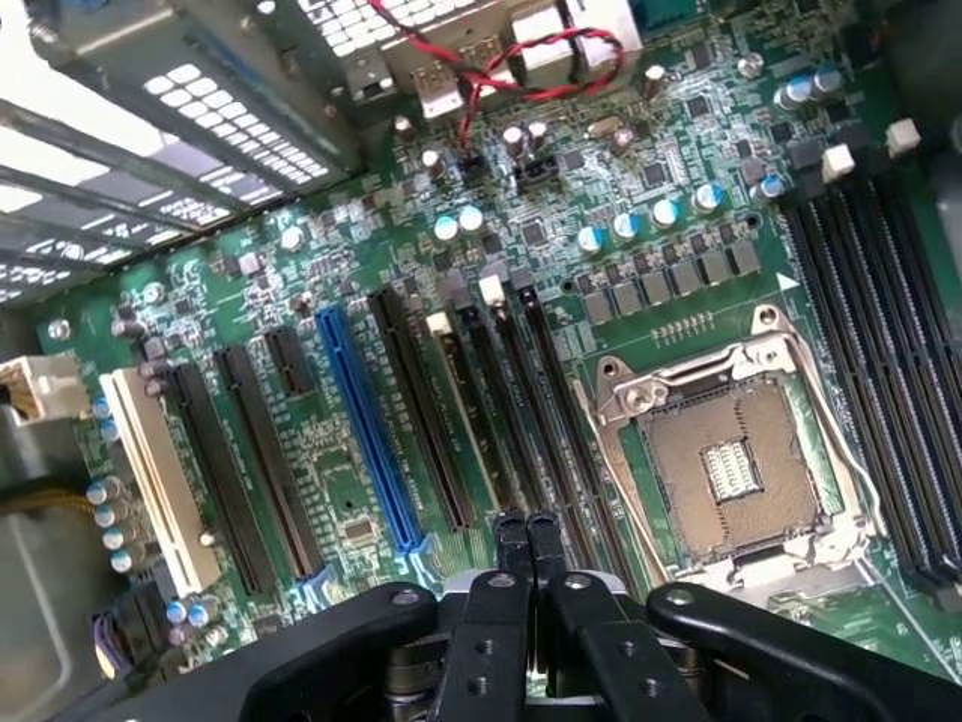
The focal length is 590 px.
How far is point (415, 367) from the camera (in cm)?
20.7
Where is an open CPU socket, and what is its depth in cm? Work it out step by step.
Location: (735, 467)
Edges: (696, 356), (780, 591)
Span in the image = sqrt((780 - 696)**2 + (591 - 356)**2) = 250 px
Physical span ~ 8.5 cm
Depth = focal length * physical span / span in the image = 590 * 8.5 / 250 = 20.1 cm
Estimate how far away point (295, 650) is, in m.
0.09
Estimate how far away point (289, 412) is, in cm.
22.2
